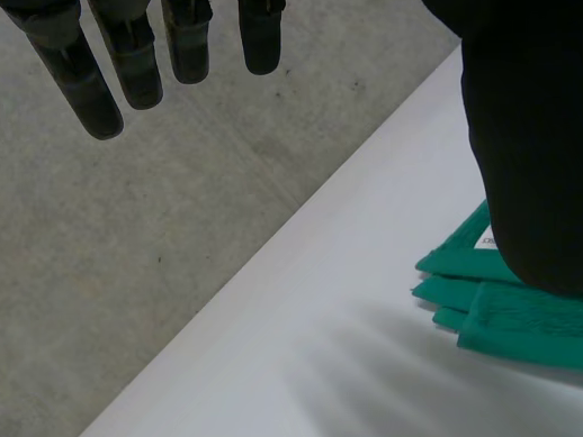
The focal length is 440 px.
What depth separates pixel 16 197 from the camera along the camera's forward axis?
0.591 metres

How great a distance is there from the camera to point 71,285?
2.034 feet

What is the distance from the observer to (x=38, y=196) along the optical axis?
1.967ft

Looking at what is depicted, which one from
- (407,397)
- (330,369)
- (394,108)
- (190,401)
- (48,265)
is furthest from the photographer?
(394,108)

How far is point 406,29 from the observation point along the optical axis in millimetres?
757

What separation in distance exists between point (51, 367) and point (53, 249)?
0.174 m

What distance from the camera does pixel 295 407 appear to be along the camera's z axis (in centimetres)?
31.9

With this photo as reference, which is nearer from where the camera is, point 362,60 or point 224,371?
point 224,371

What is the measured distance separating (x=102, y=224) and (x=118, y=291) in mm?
102

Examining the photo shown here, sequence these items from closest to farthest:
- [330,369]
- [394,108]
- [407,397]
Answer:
1. [407,397]
2. [330,369]
3. [394,108]

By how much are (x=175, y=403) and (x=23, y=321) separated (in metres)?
0.293

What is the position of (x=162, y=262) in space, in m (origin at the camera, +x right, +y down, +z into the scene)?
(-0.194, 0.066, 0.657)

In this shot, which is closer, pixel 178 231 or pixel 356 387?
pixel 356 387

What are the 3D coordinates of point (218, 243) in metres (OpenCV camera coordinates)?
(-0.113, 0.039, 0.682)

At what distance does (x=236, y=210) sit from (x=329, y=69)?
272mm

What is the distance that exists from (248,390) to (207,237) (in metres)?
0.328

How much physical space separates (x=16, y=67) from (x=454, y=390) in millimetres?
645

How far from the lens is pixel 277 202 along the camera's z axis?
70.7cm

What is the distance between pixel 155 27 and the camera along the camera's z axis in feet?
2.079

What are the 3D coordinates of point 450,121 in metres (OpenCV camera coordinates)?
(0.195, -0.119, 0.553)

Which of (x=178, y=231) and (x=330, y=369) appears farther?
(x=178, y=231)

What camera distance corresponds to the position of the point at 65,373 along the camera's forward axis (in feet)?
2.050

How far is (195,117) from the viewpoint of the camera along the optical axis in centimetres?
65.9
